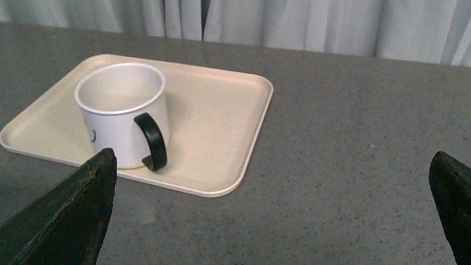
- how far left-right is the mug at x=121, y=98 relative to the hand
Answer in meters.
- Something like 0.156 m left.
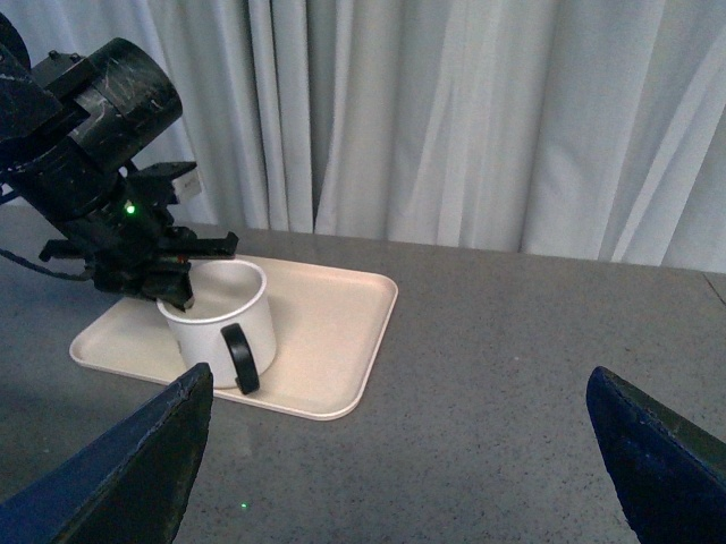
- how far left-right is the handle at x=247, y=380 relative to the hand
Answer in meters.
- Something like 0.107 m left.
